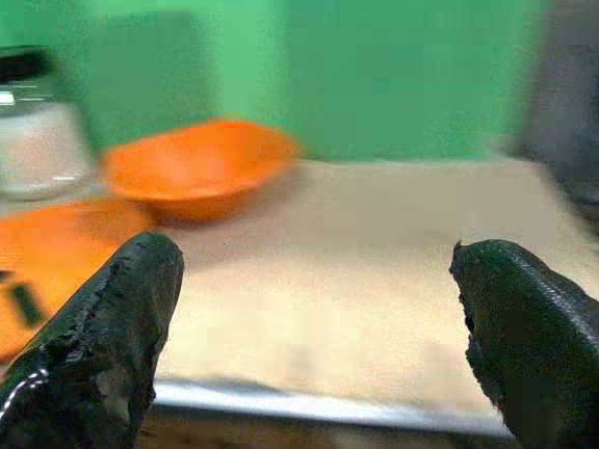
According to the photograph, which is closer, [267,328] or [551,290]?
[551,290]

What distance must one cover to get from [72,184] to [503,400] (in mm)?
546

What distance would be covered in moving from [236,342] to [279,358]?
32 millimetres

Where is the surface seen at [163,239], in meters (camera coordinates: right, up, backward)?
(-0.031, -0.003, -0.094)

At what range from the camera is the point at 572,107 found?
0.82m

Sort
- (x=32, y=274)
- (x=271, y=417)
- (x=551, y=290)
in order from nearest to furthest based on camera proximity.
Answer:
(x=551, y=290), (x=271, y=417), (x=32, y=274)

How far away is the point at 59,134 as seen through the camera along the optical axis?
1.600ft

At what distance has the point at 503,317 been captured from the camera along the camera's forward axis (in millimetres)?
80

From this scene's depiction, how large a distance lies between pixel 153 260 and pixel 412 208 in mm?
353

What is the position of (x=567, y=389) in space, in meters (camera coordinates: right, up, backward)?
(0.041, -0.025, -0.065)

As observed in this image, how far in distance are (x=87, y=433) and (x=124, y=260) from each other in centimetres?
3.0

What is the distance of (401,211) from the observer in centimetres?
40.6

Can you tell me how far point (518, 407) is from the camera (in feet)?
0.25

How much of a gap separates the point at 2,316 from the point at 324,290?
0.25 m

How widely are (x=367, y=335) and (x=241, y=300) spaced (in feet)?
0.31

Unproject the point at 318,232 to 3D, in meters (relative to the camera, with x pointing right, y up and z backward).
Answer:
(0.017, -0.007, -0.384)

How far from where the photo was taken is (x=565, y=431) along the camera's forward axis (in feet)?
0.21

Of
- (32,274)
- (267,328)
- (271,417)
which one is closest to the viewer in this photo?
(271,417)

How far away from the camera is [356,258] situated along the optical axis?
34.5 centimetres

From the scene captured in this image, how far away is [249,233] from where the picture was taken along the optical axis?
39.0 cm

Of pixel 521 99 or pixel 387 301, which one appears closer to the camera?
pixel 387 301

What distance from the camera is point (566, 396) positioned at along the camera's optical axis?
65mm

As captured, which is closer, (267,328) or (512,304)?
(512,304)
